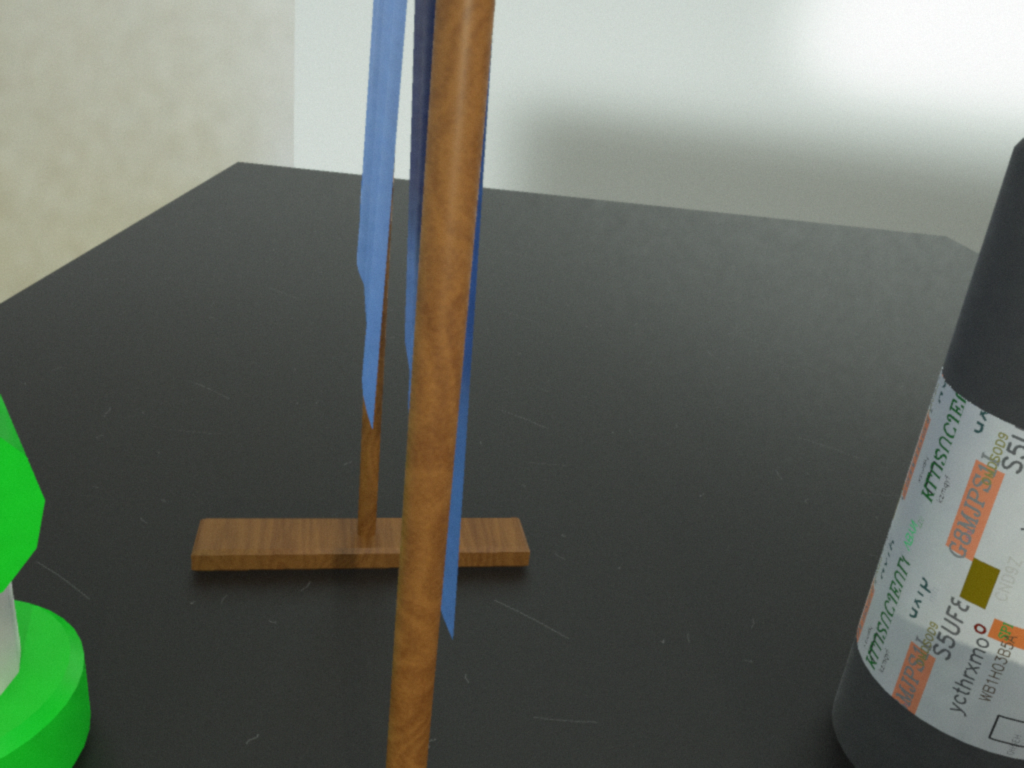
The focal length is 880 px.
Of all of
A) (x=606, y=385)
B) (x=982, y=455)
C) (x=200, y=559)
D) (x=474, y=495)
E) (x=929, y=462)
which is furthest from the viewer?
(x=606, y=385)

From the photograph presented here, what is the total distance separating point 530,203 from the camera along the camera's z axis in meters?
1.25

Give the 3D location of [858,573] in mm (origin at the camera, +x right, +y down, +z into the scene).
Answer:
(184, 101, 469)

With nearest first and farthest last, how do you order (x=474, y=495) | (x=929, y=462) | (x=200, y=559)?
(x=929, y=462) < (x=200, y=559) < (x=474, y=495)

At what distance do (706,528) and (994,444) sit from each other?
0.751 feet

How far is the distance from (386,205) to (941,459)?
0.22 m

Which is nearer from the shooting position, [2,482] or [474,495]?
[2,482]

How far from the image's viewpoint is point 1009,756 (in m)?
0.30

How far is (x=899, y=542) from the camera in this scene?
0.32 metres

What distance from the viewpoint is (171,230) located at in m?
0.93

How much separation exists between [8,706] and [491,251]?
0.76 metres

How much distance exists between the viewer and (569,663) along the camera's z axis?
1.250ft

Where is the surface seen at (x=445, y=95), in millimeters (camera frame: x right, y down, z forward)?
(-10, -44, 133)

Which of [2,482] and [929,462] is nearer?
[2,482]

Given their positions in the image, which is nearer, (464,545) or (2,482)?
(2,482)

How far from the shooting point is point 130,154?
3.41 meters

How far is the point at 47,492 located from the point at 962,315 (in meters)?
0.43

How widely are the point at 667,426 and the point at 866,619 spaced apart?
0.912 feet

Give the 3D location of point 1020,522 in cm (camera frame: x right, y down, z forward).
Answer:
(16.0, 4.3, 27.7)

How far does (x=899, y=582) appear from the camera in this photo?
1.049 feet

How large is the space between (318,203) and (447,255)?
40.08 inches

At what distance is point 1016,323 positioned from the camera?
0.27m

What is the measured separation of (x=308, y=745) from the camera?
32.5cm
